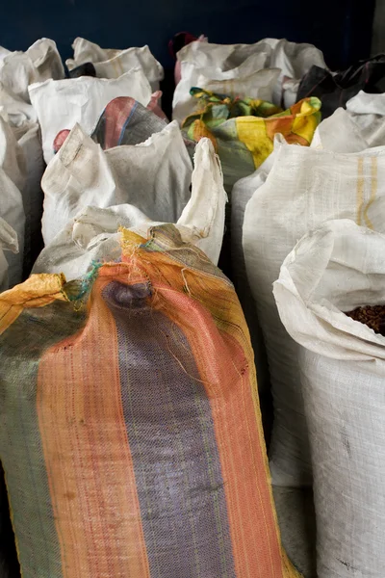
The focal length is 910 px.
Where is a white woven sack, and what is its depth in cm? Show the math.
Position in the image: (108, 222)
Opposite edges: (35, 264), (223, 193)
Span in the image = √((223 - 35)² + (264 - 193)²) = 201 px
Real span ≈ 48.0 cm
Depth = focal length × real span / span in the image = 910 × 48.0 / 201 = 217.3 cm
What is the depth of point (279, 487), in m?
2.480
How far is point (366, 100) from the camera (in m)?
2.866
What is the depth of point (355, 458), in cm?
195.9
